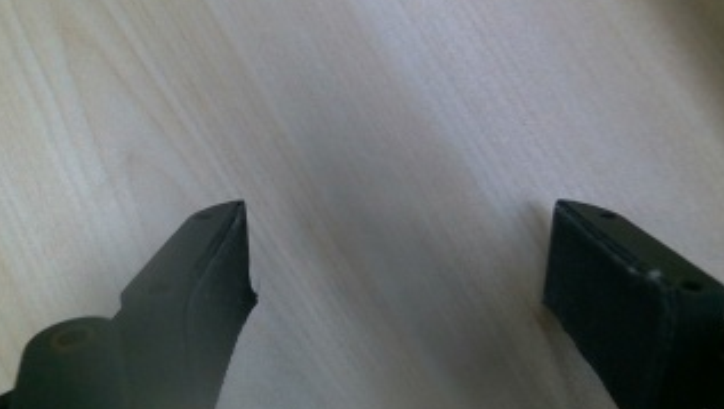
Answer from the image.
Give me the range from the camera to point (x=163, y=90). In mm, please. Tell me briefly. Around 127 millimetres.
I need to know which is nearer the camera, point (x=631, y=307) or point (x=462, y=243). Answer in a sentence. I'd say point (x=631, y=307).
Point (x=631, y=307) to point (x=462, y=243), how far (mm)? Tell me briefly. Best guess: 48 millimetres.
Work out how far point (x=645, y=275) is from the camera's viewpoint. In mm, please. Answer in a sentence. Its depth is about 69 millimetres.
